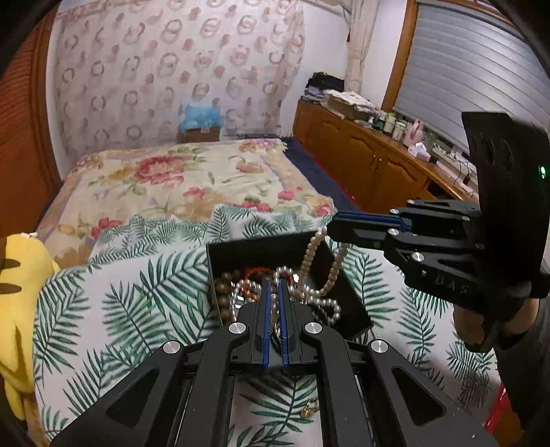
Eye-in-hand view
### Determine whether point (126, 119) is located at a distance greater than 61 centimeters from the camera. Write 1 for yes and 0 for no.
1

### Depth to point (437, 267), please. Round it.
8 centimeters

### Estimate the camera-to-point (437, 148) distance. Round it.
117 centimeters

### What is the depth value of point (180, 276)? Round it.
23 centimeters

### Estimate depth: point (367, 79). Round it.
149 centimeters

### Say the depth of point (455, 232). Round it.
12 centimeters

